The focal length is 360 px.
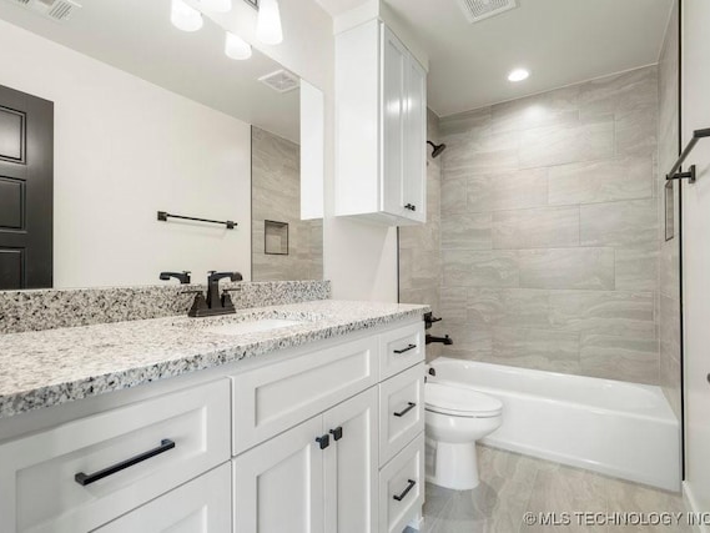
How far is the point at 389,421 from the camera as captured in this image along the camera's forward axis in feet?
4.35

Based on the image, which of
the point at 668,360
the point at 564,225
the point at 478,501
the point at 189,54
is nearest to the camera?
the point at 189,54

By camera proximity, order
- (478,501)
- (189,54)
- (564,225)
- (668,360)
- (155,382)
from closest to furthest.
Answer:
(155,382) < (189,54) < (478,501) < (668,360) < (564,225)

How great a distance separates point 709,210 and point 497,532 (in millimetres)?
1507

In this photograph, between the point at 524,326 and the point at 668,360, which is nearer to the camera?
the point at 668,360

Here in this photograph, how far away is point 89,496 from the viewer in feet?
1.78

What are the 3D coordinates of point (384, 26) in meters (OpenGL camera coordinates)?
(0.15, 1.22, -1.84)

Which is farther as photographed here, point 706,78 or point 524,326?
point 524,326

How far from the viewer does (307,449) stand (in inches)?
37.1

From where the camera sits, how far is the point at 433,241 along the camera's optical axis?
9.98ft

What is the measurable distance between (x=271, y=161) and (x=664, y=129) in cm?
231

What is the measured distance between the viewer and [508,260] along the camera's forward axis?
2.86m

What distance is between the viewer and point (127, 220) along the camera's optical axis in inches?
42.9

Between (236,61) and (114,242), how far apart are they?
0.89 metres

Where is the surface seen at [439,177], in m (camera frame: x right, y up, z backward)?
(0.74, 0.77, -3.16)

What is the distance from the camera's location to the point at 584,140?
2610 mm

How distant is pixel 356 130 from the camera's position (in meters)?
1.86

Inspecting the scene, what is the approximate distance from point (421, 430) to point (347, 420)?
0.62m

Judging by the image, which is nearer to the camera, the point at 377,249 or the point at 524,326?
the point at 377,249

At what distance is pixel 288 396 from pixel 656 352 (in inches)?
103

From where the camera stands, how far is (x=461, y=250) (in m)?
3.06

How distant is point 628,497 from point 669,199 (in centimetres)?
158

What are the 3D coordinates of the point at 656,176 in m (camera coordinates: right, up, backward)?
(1.96, 0.59, -2.38)
